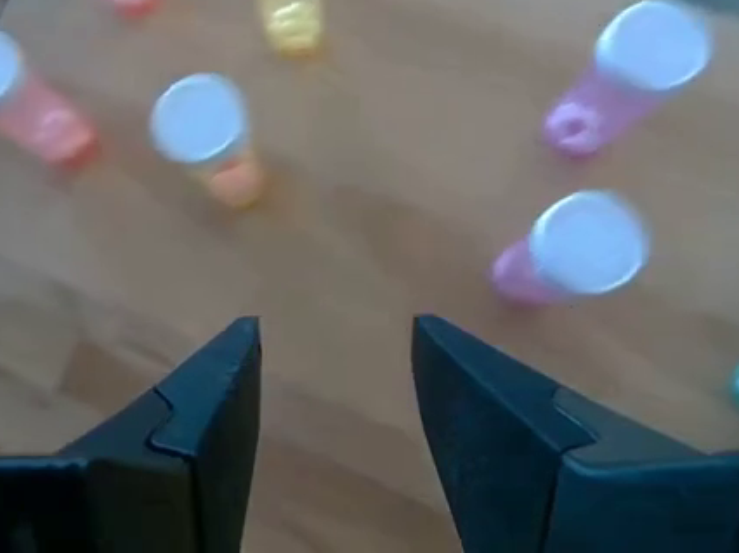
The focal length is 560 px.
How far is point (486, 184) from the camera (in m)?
0.214
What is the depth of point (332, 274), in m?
0.212
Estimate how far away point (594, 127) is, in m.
0.203
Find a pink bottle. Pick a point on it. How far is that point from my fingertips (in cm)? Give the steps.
Where the fingertips would meet: pixel (347, 337), depth ≈ 10.9 cm
Pink bottle: pixel (653, 51), depth ≈ 15.4 cm
Ahead = object depth - fingertip depth = 15.4 - 10.9 = 4.5 cm
Right of the fingertips ≈ 8.9 cm
Down from the fingertips ≈ -7.1 cm
Straight-line distance = √(ahead² + right² + down²) = √(4.5² + 8.9² + (-7.1)²) = 12.2 cm
